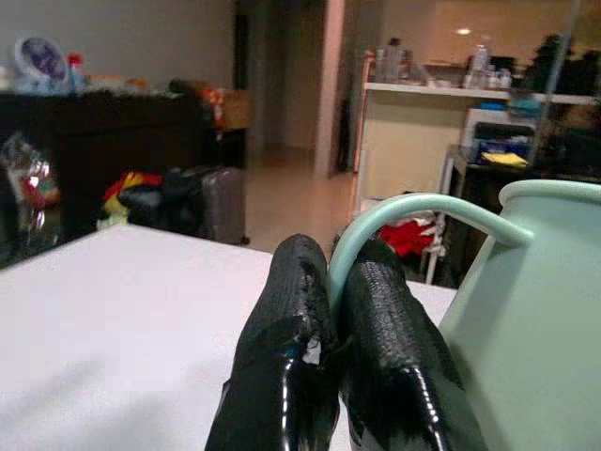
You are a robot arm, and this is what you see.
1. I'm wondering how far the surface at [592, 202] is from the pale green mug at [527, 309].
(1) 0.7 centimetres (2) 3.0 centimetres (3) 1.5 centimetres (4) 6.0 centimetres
2
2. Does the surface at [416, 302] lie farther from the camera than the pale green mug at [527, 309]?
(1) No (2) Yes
1
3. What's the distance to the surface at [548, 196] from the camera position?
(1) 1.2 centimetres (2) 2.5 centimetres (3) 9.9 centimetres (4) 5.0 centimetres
3
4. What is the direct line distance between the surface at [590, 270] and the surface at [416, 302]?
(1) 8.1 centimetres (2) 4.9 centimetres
2
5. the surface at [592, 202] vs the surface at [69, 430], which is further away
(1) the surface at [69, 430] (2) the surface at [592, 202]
1
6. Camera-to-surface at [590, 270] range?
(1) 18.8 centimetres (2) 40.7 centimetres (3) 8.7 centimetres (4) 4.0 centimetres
3
